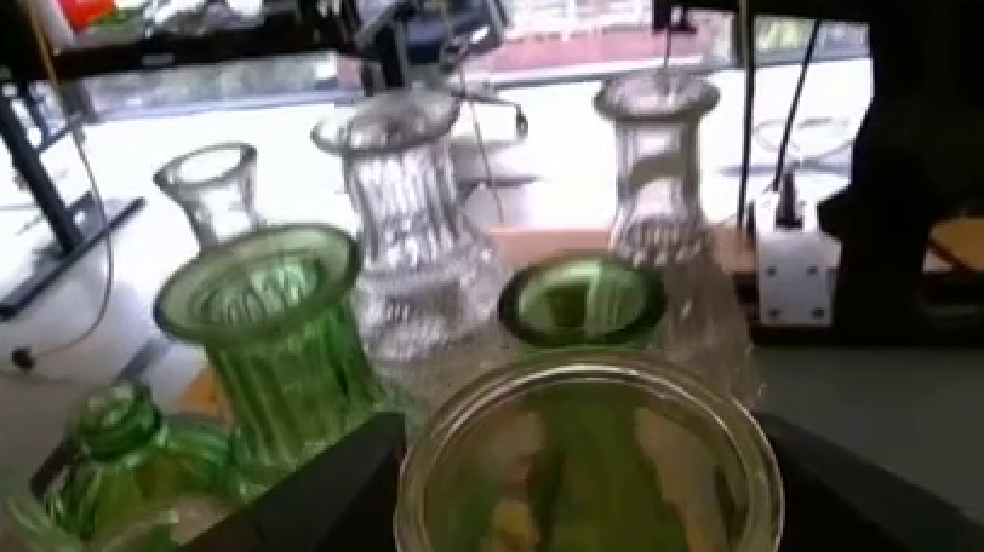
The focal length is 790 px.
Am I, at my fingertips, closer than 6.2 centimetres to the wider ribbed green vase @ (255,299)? No
